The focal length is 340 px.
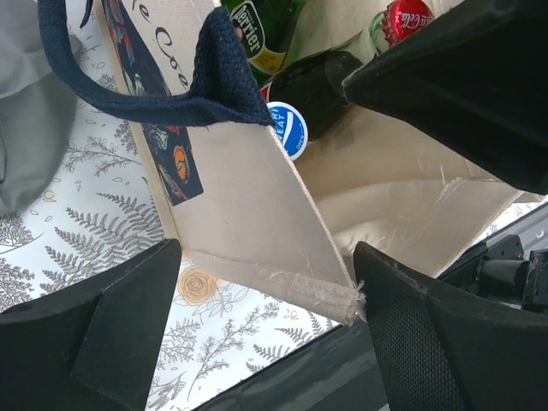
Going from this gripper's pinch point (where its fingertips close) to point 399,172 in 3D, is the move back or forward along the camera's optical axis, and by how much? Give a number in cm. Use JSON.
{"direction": "forward", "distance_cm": 5.9}

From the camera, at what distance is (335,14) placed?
0.222 metres

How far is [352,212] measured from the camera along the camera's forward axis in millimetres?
196

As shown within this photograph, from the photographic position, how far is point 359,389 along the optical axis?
397 mm

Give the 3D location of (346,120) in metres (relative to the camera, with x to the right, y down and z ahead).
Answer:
(0.058, -0.064, 0.244)

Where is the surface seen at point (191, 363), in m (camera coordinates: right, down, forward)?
(-0.075, 0.154, 0.332)

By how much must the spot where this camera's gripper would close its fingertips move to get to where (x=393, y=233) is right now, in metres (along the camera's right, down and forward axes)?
(0.066, -0.005, 0.022)

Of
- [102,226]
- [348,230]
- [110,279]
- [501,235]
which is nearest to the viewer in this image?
[110,279]

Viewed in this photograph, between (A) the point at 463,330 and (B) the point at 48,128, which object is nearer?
(A) the point at 463,330

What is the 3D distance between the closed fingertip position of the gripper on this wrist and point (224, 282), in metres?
0.214

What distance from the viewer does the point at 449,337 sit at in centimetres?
7.0

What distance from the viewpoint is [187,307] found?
1.095 ft

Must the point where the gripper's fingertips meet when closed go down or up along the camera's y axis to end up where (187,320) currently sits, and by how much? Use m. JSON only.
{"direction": "down", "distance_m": 0.094}

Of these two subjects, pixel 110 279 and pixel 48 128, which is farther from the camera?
pixel 48 128

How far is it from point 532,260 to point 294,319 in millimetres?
315

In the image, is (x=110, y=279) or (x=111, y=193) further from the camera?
(x=111, y=193)

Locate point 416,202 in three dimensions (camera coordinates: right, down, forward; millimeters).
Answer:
(79, -3, 178)

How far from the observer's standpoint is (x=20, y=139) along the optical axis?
0.887ft

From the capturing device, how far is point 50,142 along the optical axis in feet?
0.930

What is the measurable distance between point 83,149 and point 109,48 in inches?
3.99

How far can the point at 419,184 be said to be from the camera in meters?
0.185

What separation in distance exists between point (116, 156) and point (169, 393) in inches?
9.21

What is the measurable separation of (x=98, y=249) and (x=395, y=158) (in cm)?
26.4

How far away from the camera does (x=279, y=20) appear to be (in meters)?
0.231

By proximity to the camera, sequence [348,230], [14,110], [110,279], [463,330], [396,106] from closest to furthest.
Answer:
[463,330] → [110,279] → [396,106] → [348,230] → [14,110]

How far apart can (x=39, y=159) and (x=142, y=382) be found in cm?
25.0
